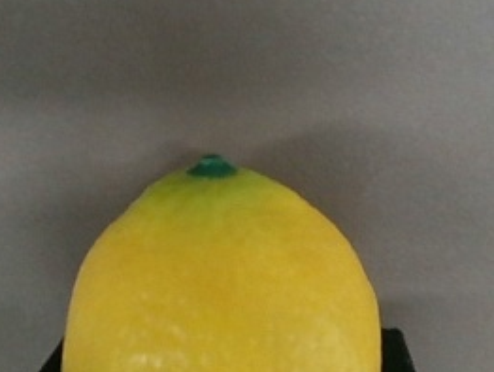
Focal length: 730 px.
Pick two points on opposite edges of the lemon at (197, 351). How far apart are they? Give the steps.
Physical span ≈ 5.3 cm
Edges: (65, 351), (379, 351)
Apparent span = 379 - 65 = 314 px
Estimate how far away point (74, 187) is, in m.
0.15
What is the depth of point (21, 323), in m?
0.16
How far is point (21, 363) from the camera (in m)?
0.16
